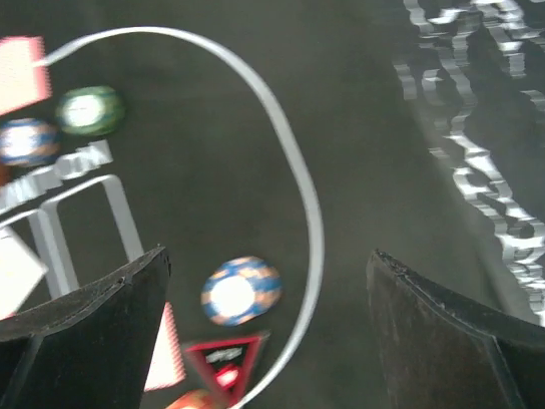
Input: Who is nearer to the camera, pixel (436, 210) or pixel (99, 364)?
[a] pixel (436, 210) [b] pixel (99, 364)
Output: [b]
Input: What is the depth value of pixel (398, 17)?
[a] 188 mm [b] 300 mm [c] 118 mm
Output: [b]
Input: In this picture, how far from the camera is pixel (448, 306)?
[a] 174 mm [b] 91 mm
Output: [b]
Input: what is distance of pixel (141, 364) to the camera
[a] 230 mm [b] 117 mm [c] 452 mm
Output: [b]
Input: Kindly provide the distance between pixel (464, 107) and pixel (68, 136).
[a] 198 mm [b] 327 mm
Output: [b]
